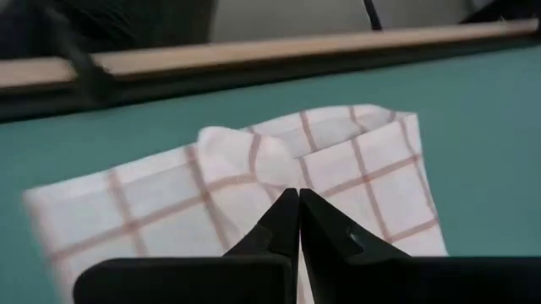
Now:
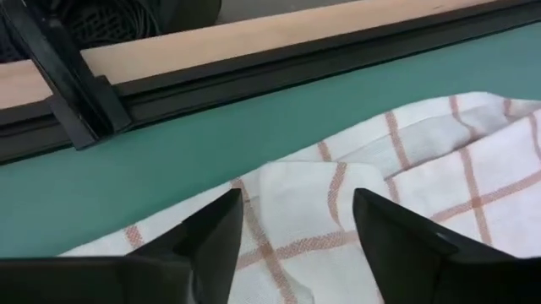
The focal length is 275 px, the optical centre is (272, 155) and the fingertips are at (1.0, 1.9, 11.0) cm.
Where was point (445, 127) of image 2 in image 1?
[342, 125]
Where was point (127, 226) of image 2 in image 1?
[108, 169]
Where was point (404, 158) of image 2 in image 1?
[312, 144]
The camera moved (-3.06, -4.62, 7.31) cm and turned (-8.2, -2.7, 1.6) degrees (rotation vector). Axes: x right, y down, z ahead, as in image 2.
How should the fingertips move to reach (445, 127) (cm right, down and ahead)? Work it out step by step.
Same point in image 1: (342, 125)
Lens distortion: small
Without the rotation = (342, 125) rotated by (8.2, 2.7, -1.6) degrees = (357, 81)
Parallax in x = 357 − 445 = -88 px
Pixels from centre = 357 − 272 = 85 px
Depth = (focal length × move right − pixels from centre × move ahead) / parallax = (275 × (-3.06) − 85 × 7.31) / (-88) = (-841.5 − 621.35) / (-88) = -1462.85 / (-88) = 16.6 cm
Right of the camera = (x − centre x) × depth / focal length = (445 − 272) × 16.6 / 275 = 10.4 cm
Down from the camera = (y − centre y) × depth / focal length = (127 − 155) × 16.6 / 275 = -1.7 cm
From the fingertips = (right, down, depth) − fingertips = (10.4, -1.7, 16.6) − (1.0, 1.9, 11.0) = (9.4, -3.6, 5.6) cm
Would the fingertips close on that exact spot? no
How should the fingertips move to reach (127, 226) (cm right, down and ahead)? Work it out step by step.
Same point in image 1: (108, 169)
Lens distortion: small
Without the rotation = (108, 169) rotated by (8.2, 2.7, -1.6) degrees = (125, 134)
Parallax in y = 134 − 226 = -92 px
Pixels from centre = 134 − 155 = -21 px
Depth = (focal length × move down − pixels from centre × move ahead) / parallax = (275 × (-4.62) − (-21) × 7.31) / (-92) = (-1270.5 − (-153.51)) / (-92) = -1116.99 / (-92) = 12.1 cm
Right of the camera = (x − centre x) × depth / focal length = (127 − 272) × 12.1 / 275 = -6.4 cm
Down from the camera = (y − centre y) × depth / focal length = (226 − 155) × 12.1 / 275 = 3.1 cm
From the fingertips = (right, down, depth) − fingertips = (-6.4, 3.1, 12.1) − (1.0, 1.9, 11.0) = (-7.4, 1.2, 1.1) cm
Would the fingertips close on that exact spot? no
